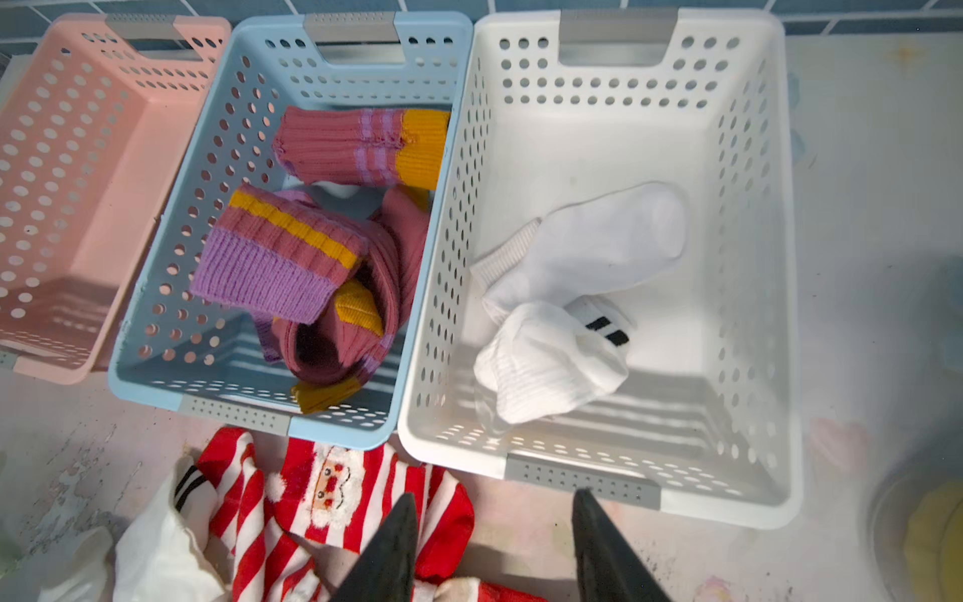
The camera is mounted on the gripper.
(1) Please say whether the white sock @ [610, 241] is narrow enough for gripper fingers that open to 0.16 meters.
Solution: Yes
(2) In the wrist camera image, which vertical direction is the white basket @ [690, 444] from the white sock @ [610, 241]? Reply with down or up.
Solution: Down
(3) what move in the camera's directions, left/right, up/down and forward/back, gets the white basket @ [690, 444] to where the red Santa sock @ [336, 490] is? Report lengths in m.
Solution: Left: 0.270 meters, then down: 0.043 meters, then forward: 0.022 meters
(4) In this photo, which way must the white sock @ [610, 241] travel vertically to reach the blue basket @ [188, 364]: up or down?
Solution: Down
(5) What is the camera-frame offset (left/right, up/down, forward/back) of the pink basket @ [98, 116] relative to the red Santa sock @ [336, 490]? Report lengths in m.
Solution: Left: 0.288 meters, then up: 0.326 meters, then forward: 0.085 meters
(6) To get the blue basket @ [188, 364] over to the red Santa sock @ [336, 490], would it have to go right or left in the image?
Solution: Right
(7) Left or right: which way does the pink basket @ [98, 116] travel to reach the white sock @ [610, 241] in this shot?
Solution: Right
